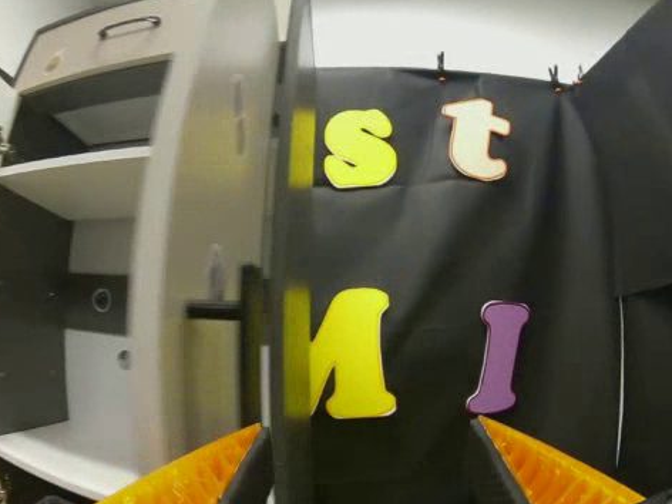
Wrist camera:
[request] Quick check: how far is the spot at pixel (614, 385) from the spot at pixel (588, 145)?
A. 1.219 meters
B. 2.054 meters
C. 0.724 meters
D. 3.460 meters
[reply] C
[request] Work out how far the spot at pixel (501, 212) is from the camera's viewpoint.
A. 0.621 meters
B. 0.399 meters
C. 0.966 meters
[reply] C
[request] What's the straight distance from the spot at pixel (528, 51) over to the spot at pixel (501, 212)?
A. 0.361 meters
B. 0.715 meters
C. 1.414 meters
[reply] B
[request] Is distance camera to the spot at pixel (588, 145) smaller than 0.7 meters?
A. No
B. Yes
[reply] A
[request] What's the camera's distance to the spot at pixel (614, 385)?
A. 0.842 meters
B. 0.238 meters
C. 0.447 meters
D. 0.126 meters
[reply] A
